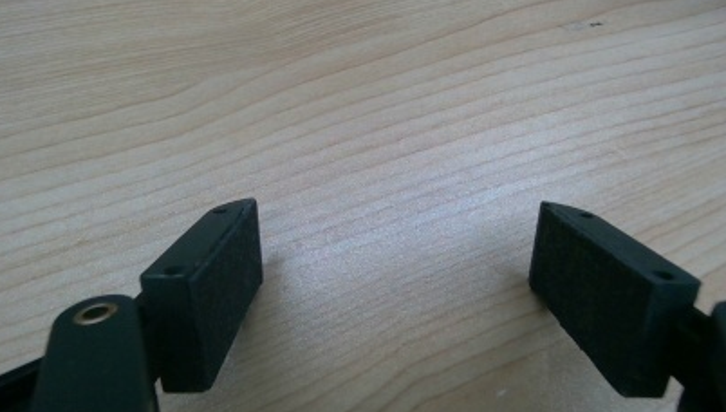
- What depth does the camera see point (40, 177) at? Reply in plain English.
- Point (40, 177) sits about 12.2 cm away.
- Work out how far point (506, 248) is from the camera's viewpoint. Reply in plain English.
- 11.5 cm from the camera.
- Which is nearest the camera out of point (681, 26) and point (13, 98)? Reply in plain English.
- It's point (13, 98).
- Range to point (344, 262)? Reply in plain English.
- I'd say 11.2 cm.
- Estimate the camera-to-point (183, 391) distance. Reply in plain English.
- I'd estimate 6.7 cm.
